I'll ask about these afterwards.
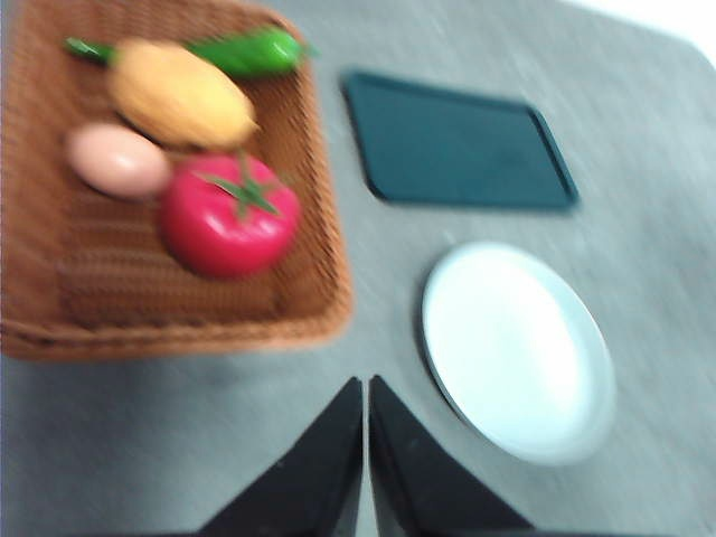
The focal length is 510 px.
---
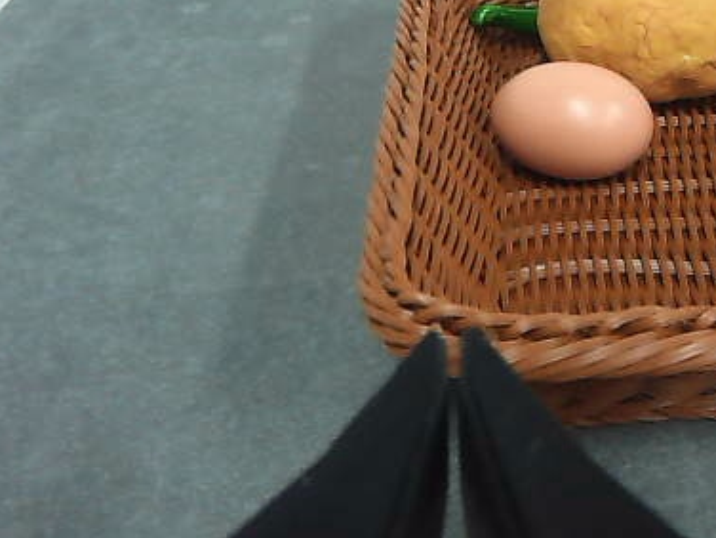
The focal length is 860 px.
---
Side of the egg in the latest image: right.
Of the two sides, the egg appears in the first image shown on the left.
